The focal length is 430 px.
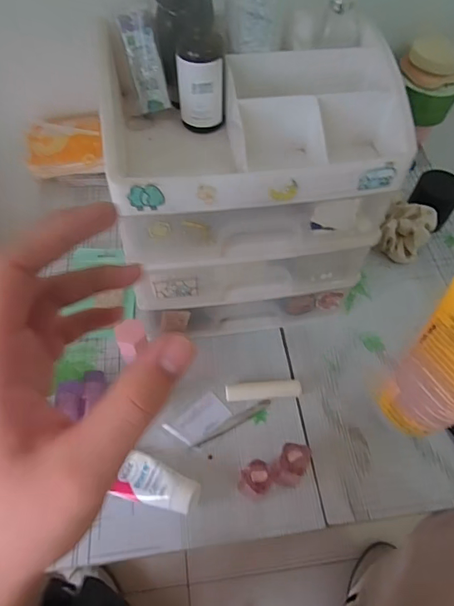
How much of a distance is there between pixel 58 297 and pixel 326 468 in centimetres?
31.7

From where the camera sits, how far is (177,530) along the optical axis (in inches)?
15.27

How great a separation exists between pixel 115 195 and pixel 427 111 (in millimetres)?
535

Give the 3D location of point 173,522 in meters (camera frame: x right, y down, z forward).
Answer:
(-0.049, 0.200, 0.391)

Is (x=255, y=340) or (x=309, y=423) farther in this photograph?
(x=255, y=340)

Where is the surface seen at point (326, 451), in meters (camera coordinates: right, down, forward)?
(0.100, 0.148, 0.428)

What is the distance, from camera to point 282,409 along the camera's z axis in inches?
17.67

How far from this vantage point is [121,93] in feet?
1.25

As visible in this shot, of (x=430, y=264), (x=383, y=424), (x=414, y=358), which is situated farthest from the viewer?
(x=430, y=264)

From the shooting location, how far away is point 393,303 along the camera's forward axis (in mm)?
530

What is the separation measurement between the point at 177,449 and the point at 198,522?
0.07 meters

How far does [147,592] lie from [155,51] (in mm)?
899

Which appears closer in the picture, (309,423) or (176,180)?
(176,180)

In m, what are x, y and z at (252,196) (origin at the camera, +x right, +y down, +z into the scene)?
(0.019, -0.080, 0.322)

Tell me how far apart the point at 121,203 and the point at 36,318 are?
128 mm

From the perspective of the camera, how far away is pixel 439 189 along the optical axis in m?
0.57

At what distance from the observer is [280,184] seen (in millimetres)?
317

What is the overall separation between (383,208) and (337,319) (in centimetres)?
17.0

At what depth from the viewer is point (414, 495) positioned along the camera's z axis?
0.41 meters

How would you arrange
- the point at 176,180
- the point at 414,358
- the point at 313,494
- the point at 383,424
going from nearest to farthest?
the point at 176,180 → the point at 414,358 → the point at 313,494 → the point at 383,424

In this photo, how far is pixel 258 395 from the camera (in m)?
0.45

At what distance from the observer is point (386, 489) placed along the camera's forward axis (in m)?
0.41

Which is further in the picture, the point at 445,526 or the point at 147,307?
the point at 445,526
